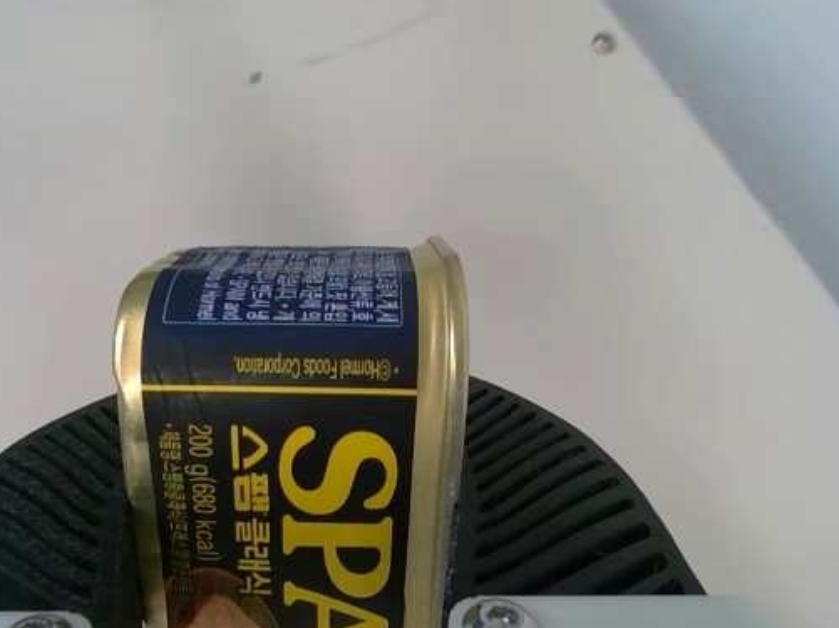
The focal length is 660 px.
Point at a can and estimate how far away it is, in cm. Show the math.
Pixel: (283, 509)
Edges: (134, 508), (452, 508)
Apparent size = 452 - 134 = 318 px
Actual size ~ 4.4 cm
Depth = focal length * actual size / apparent size = 660 * 4.4 / 318 = 9.1 cm
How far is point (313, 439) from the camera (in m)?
0.088
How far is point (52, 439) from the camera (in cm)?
10.0
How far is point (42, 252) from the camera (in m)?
0.323
